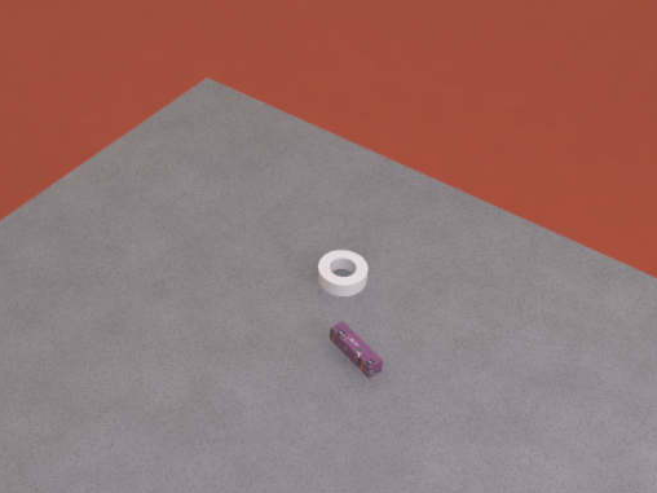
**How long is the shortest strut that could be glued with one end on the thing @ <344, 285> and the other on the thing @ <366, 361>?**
0.06 m.

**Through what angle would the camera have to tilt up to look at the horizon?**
44 deg.

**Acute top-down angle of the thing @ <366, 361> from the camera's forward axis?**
40 deg.

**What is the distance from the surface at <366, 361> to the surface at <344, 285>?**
0.12 m.

